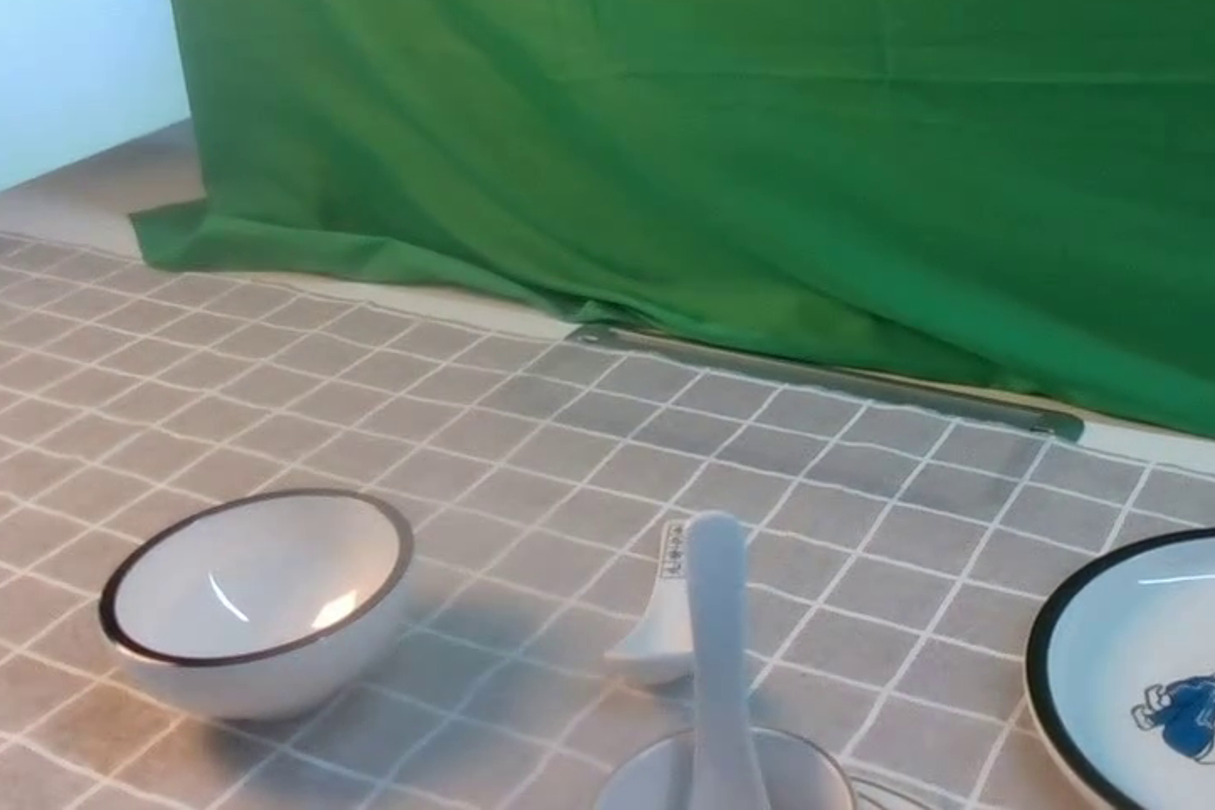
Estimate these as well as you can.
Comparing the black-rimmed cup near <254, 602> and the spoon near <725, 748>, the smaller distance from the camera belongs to the spoon.
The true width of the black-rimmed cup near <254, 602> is 11.4 centimetres.
